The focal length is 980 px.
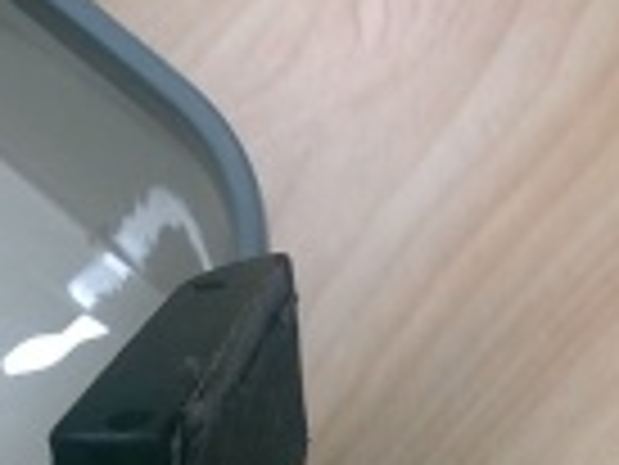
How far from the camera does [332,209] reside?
0.244 m

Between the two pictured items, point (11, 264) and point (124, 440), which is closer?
point (124, 440)

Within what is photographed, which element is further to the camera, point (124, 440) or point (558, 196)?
point (558, 196)

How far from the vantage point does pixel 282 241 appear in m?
0.240

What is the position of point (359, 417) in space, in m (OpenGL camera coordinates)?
(0.012, -0.042, -0.221)

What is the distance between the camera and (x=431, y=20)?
27.0 cm

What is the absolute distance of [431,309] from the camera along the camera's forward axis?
233mm

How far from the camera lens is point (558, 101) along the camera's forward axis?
0.258 meters

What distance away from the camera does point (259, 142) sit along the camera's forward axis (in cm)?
25.2

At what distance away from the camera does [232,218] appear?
0.148 m

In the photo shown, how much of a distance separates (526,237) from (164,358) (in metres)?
0.167

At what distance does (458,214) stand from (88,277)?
0.285 ft

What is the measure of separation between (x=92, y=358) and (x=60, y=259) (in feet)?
0.080

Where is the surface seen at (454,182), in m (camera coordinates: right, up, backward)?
(0.037, 0.013, -0.247)

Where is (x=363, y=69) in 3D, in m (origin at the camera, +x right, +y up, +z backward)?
(0.015, 0.042, -0.262)

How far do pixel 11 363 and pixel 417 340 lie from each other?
3.44 inches

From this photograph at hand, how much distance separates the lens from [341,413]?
222 millimetres

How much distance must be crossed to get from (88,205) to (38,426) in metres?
0.050

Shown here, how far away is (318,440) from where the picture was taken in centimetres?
21.9

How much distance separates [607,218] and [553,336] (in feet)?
0.119
